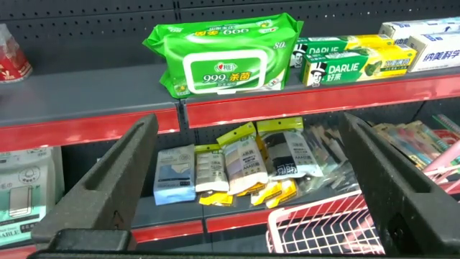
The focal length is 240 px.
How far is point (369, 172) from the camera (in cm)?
10.0
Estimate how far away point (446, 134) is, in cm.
86.4
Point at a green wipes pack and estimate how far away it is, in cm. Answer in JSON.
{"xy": [227, 56], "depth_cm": 32.0}
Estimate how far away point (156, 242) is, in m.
0.70
